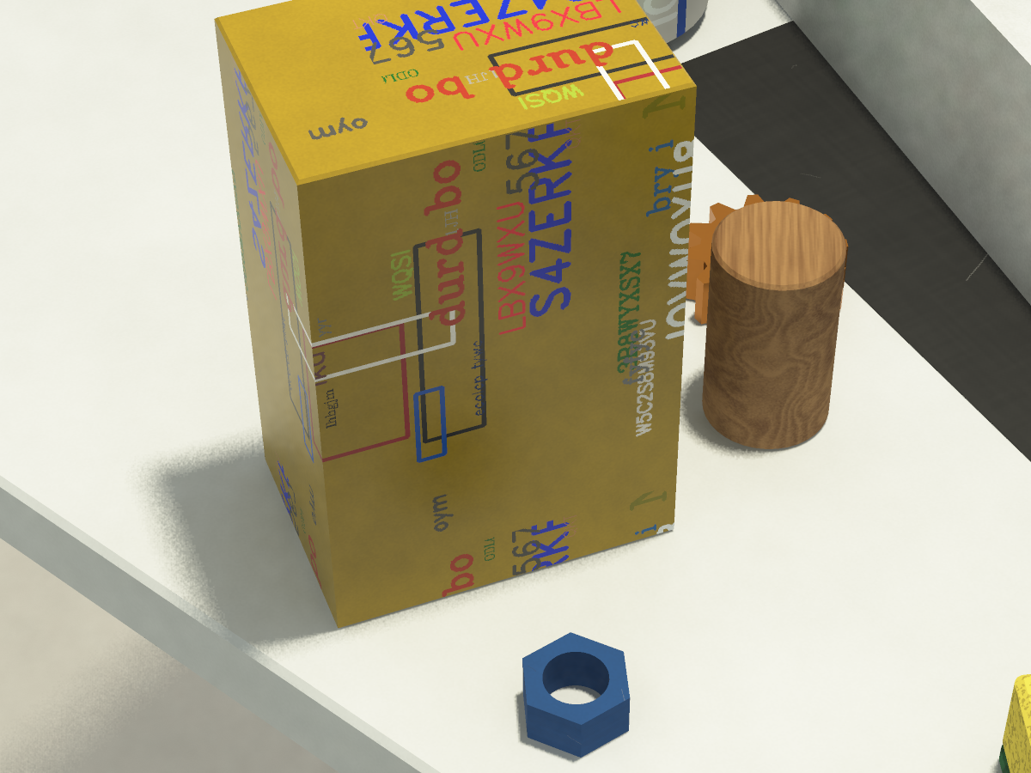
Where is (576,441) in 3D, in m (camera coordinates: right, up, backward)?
(0.016, -0.014, -0.642)

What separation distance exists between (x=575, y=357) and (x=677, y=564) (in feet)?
0.265

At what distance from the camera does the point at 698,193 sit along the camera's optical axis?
0.781m

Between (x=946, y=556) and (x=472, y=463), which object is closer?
(x=472, y=463)

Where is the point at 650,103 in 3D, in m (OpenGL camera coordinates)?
(0.031, 0.065, -0.573)

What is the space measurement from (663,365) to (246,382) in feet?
0.478

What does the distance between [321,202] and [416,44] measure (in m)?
0.052

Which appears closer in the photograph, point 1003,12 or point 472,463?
point 472,463

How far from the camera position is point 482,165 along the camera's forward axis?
0.567 meters

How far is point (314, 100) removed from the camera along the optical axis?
57.1 centimetres

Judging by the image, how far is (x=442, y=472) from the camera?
63.1cm

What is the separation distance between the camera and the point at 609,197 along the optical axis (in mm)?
588

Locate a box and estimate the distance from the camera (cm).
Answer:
[461, 281], 58.9 cm

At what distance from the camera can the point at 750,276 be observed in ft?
2.170

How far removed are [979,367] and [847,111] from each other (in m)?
0.121

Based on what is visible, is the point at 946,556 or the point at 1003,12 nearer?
the point at 946,556

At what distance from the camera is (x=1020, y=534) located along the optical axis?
0.679m

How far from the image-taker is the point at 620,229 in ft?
1.957
